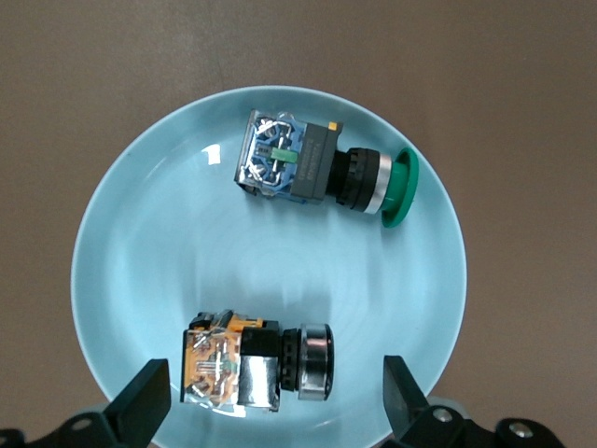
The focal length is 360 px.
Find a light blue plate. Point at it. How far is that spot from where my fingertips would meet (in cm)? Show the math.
Where the fingertips would meet: pixel (278, 364), depth ≈ 16.4 cm
Light blue plate: pixel (174, 243), depth ≈ 17.8 cm
Ahead = object depth - fingertip depth = 17.8 - 16.4 = 1.4 cm
Right of the fingertips ≈ -5.2 cm
Down from the fingertips ≈ -5.5 cm
Total distance = sqrt(ahead^2 + right^2 + down^2) = sqrt(1.4^2 + (-5.2)^2 + (-5.5)^2) = 7.7 cm
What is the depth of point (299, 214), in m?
0.18
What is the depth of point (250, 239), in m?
0.18
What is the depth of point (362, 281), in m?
0.19
